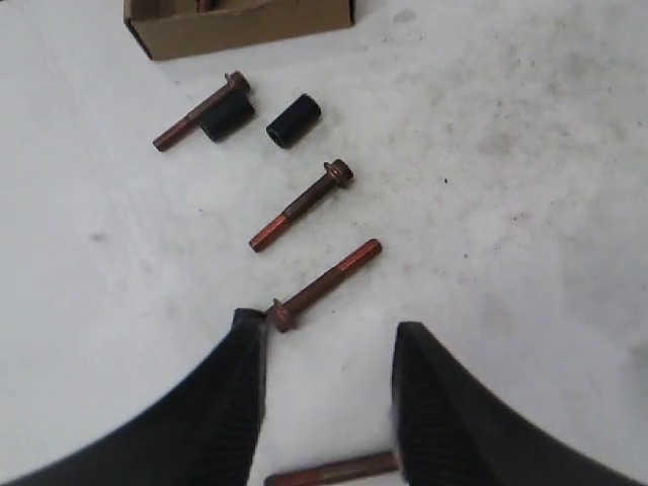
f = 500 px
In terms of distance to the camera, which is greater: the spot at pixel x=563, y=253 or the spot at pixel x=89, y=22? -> The spot at pixel x=89, y=22
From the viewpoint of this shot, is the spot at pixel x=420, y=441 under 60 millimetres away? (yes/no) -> No
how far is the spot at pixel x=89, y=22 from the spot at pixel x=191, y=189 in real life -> 178 millimetres
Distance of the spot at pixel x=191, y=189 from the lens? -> 316 millimetres
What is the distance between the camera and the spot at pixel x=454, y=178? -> 297 millimetres
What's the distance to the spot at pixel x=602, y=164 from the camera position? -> 289 millimetres
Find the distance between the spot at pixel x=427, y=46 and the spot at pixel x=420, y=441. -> 296 millimetres
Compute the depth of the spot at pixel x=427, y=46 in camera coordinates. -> 339 millimetres
